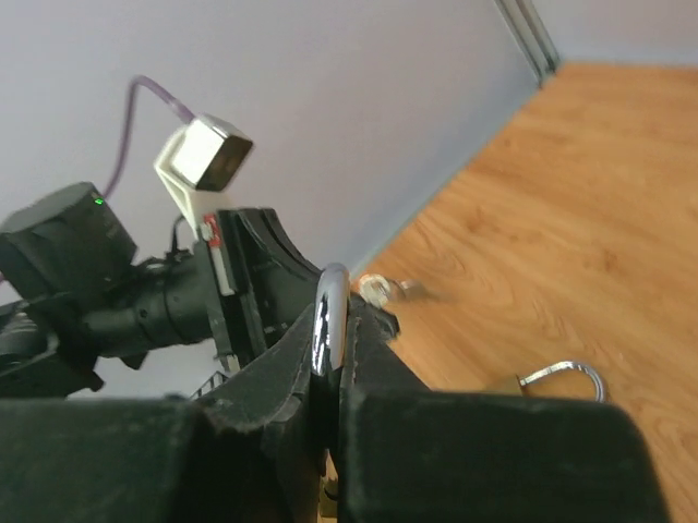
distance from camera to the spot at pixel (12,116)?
547 millimeters
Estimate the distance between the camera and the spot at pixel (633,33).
556 millimeters
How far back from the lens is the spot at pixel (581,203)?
494 millimeters
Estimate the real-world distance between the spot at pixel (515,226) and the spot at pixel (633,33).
280 millimeters
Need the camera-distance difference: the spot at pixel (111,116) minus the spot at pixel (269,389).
499 millimeters
